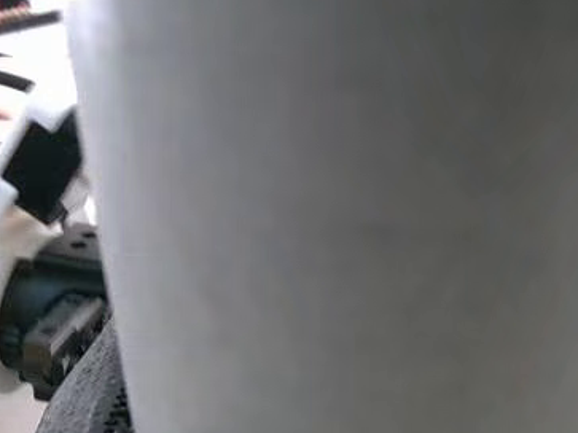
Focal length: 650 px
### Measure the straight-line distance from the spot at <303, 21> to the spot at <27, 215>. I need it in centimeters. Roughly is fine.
20

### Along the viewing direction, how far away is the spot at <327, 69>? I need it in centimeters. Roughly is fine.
4

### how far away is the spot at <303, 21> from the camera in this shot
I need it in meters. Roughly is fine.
0.04

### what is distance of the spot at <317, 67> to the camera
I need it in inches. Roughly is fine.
2

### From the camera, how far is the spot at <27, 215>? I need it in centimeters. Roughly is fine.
22

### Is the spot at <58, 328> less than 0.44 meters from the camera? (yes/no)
yes

